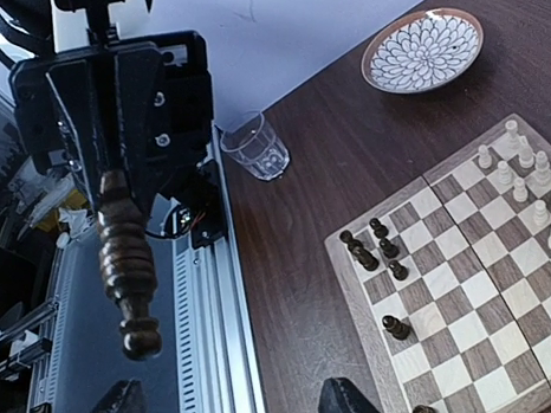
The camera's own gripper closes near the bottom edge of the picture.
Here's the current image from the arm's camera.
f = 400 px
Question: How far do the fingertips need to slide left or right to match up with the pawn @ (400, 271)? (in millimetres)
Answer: 174 to the right

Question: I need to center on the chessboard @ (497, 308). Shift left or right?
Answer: right

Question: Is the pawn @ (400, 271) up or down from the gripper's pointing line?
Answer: down

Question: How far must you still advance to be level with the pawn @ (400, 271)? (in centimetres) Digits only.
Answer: 24.7

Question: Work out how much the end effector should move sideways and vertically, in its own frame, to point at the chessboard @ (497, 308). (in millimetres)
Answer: 241 to the right, 131 down

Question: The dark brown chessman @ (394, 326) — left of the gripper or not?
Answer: no

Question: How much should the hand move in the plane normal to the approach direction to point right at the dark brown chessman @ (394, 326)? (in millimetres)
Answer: 151 to the right, 161 down

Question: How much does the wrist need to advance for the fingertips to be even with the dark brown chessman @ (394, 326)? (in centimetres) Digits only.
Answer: 18.8

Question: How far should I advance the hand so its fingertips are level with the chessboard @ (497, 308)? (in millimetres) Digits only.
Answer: 163

